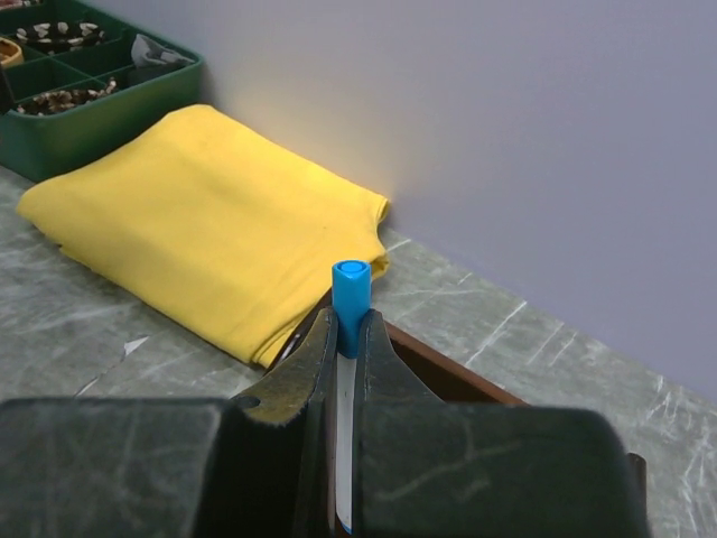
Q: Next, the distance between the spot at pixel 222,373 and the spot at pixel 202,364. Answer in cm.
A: 1.8 centimetres
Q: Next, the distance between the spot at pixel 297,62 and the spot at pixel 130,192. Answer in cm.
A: 22.1 centimetres
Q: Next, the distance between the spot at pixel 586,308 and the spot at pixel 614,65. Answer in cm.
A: 24.4 centimetres
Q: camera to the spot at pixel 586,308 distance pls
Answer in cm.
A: 47.4 centimetres
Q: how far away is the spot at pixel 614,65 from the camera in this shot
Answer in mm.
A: 351 millimetres
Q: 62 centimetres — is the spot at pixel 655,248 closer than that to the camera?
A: Yep
